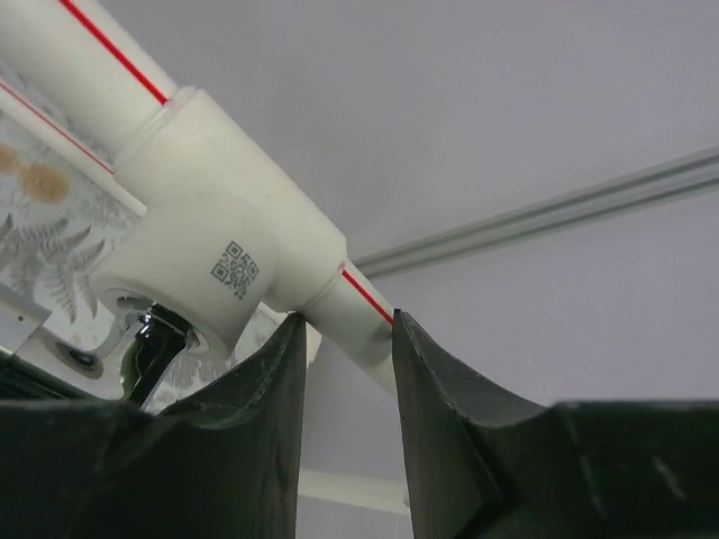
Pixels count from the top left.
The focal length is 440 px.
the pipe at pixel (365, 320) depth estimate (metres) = 0.152
